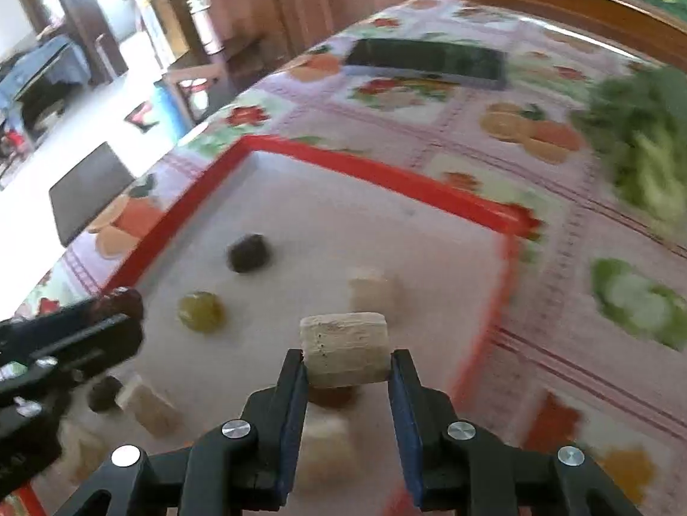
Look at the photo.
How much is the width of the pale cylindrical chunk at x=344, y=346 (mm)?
27mm

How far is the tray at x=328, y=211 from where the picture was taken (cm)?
23.4cm

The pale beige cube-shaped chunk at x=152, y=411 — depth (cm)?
15.6cm

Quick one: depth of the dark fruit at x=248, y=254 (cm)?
21.0cm

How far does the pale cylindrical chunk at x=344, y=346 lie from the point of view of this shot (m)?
0.113m

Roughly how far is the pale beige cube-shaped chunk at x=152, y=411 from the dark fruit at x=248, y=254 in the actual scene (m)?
0.104m

